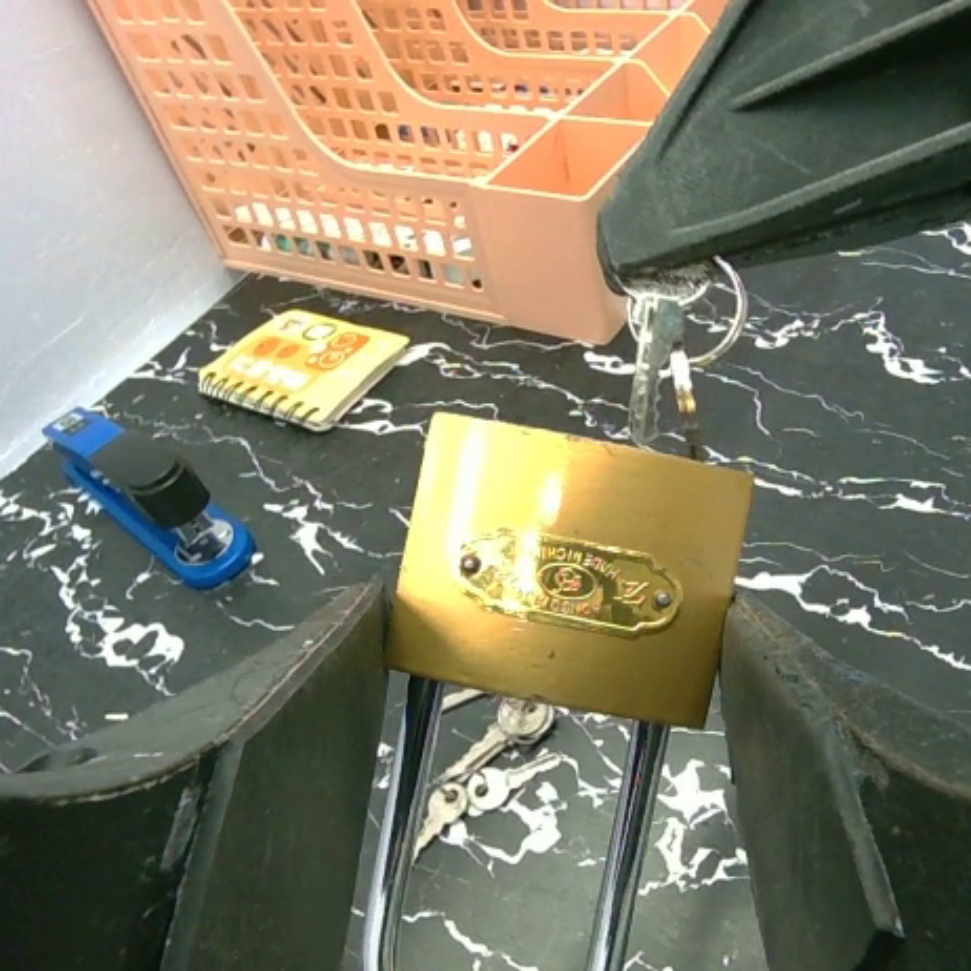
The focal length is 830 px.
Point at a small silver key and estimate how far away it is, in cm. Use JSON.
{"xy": [490, 787], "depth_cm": 29.4}
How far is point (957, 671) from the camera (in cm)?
29.8
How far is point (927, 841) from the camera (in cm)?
6.4
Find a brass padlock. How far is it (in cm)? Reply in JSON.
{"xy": [570, 562], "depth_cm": 13.7}
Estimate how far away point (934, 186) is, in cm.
14.8
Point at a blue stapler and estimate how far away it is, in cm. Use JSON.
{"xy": [127, 471], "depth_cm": 36.1}
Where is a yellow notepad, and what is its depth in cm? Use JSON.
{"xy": [299, 368], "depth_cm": 47.2}
